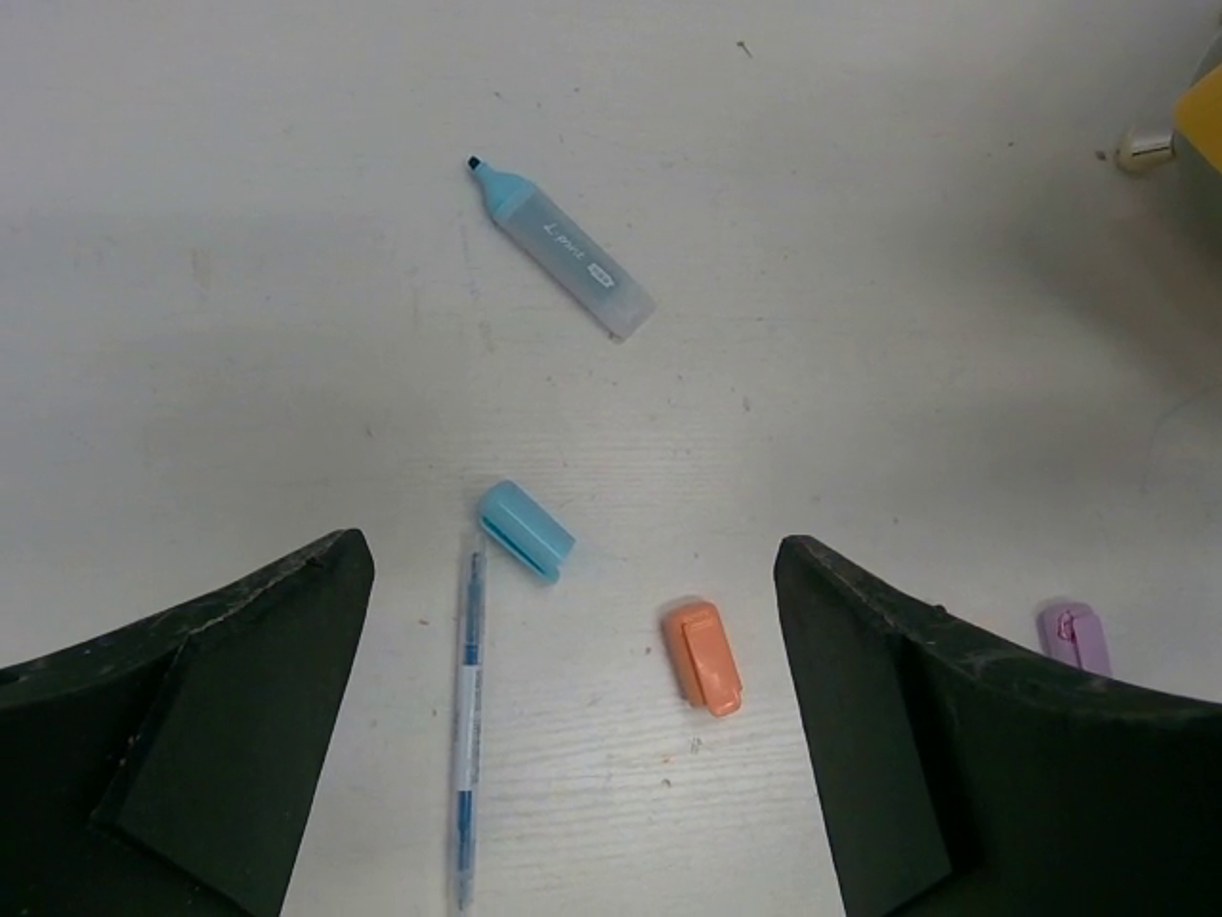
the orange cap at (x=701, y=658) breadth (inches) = 1
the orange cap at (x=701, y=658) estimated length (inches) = 2
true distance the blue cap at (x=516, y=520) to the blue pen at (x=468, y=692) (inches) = 3
